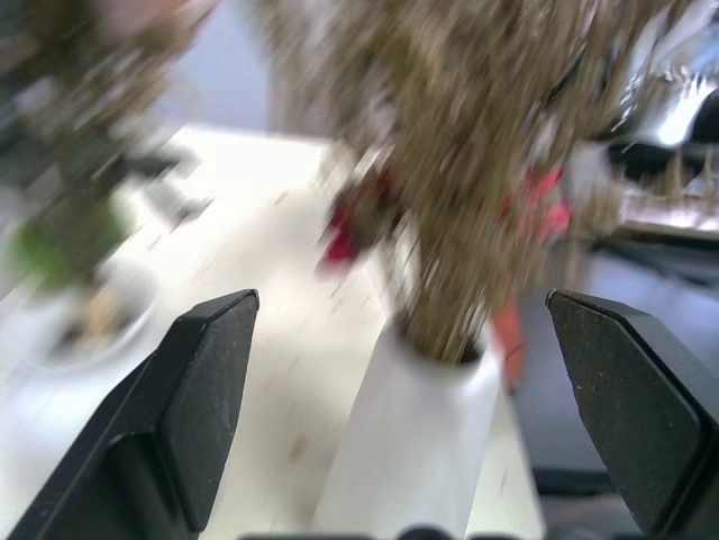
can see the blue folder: nope
the vase at x=410, y=440 depth: 16cm
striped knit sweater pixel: striped knit sweater not found
the point at x=205, y=343 z-depth: 7cm
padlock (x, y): no padlock in view
